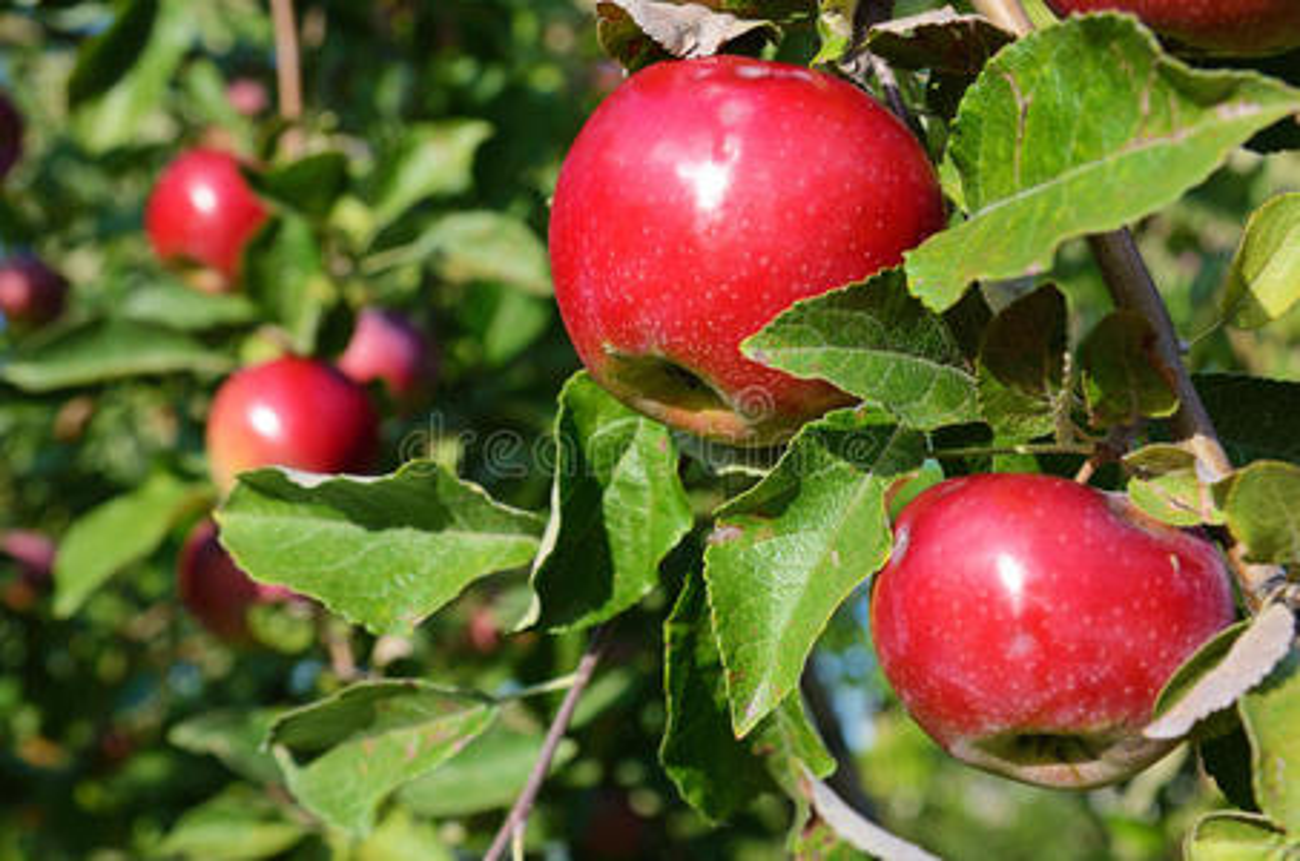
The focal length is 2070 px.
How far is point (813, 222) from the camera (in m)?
0.375
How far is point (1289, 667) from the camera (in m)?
0.352
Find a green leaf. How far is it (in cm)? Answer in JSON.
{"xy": [374, 540], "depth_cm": 45.6}
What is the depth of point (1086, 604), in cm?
36.8
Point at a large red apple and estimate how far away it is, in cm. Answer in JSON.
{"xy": [727, 231], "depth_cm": 37.5}
